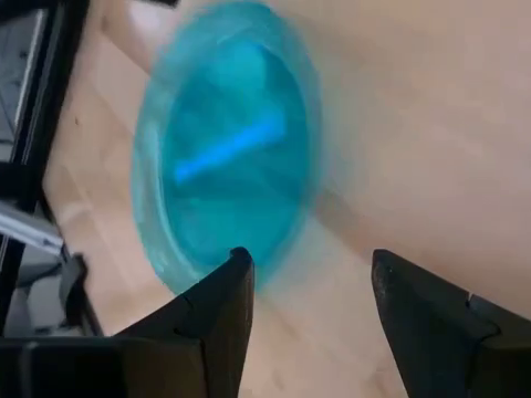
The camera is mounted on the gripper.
Along the tool's up/down axis, how far is the blue plate at 224,156 from the gripper's pointing line (cm)?
1.0 up
L/R offset to the blue plate at 224,156 from the tips (cm)?
4.5 left
remaining end effector advance to the blue plate at 224,156 (cm)? Leave out the unit.
9.2
